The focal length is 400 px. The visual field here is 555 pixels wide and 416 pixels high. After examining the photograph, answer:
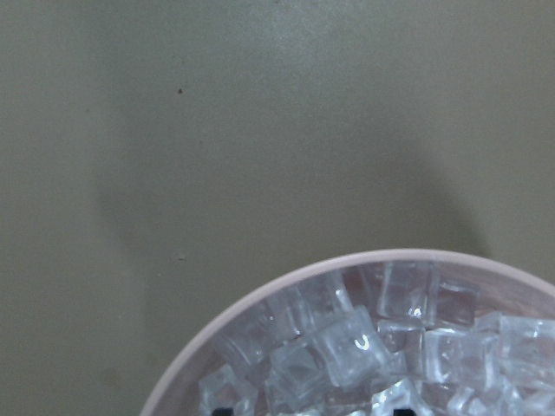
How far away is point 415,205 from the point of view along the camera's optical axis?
0.759ft

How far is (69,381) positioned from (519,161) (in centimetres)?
29.3

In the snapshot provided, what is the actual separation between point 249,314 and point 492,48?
200mm

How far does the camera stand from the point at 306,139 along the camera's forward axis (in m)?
0.23

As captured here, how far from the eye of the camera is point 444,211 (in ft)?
0.76

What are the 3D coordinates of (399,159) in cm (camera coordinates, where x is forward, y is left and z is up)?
(23.0, -6.9, 2.7)

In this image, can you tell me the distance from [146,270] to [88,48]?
0.436ft

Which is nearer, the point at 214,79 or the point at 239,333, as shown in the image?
the point at 239,333

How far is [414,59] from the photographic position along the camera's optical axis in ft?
0.75

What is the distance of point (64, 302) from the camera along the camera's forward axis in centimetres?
23.6

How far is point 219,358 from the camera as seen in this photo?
18.0cm

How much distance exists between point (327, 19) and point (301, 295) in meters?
0.16

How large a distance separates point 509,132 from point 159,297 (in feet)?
0.73

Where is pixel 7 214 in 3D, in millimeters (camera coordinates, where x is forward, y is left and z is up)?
(235, 159, -5)

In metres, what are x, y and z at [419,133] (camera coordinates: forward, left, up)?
(0.230, -0.081, 0.042)

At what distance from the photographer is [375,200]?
0.23m

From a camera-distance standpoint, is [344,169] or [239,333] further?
[344,169]

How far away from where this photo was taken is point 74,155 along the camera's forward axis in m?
0.23

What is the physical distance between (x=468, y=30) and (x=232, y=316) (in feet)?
0.68

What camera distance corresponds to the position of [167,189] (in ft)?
0.76

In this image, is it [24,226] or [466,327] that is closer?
[466,327]
